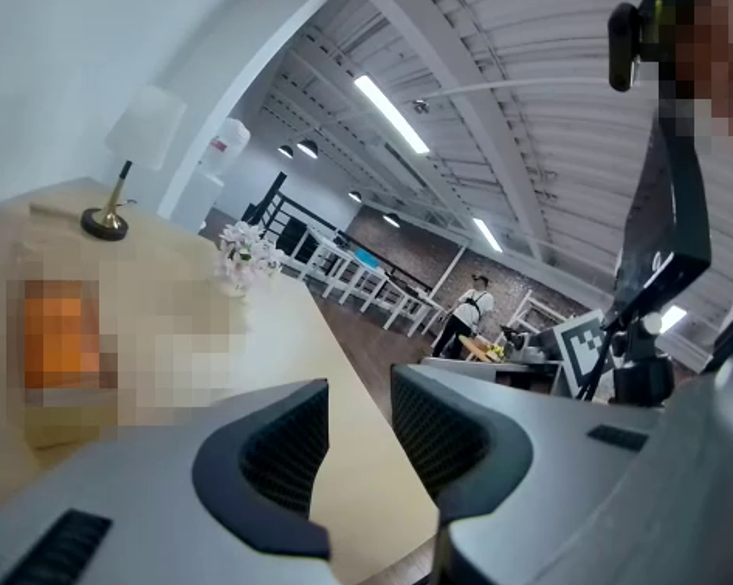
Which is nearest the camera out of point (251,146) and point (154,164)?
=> Point (154,164)
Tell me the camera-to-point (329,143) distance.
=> 13.4 feet
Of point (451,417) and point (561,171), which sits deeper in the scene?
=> Point (561,171)
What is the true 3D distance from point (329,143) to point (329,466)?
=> 16.5 feet
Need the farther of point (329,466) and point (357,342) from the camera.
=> Point (357,342)
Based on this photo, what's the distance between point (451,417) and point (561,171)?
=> 10.6 feet
